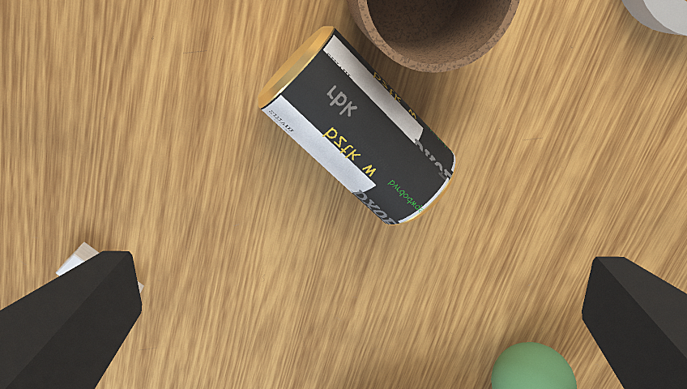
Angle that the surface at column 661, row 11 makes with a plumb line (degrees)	90
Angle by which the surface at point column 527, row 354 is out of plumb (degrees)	1
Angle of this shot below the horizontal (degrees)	67
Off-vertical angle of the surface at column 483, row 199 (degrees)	90
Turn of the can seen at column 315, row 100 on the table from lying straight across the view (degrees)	45
